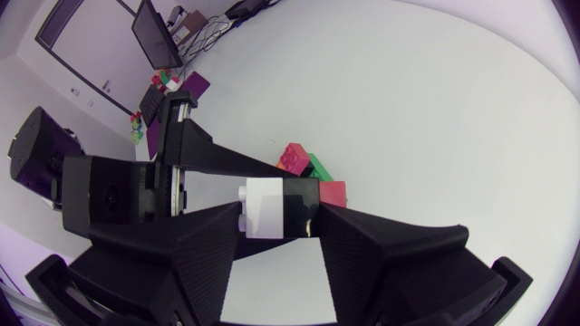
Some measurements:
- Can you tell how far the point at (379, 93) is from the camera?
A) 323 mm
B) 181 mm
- A) 323 mm
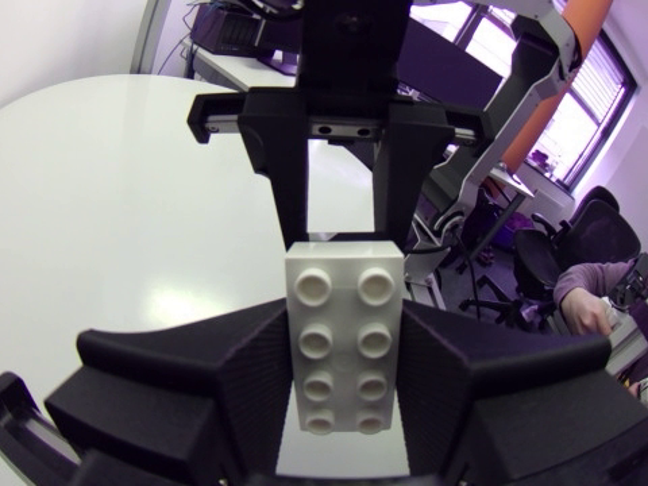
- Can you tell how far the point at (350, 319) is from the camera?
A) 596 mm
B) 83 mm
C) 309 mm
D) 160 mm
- B) 83 mm
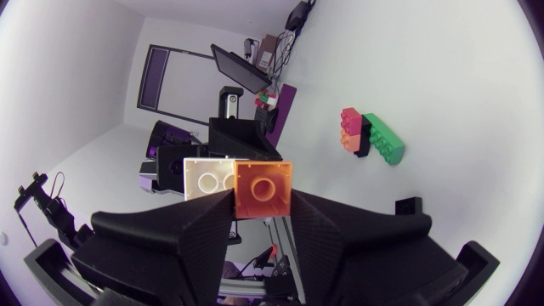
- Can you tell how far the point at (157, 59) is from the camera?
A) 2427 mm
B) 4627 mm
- A) 2427 mm
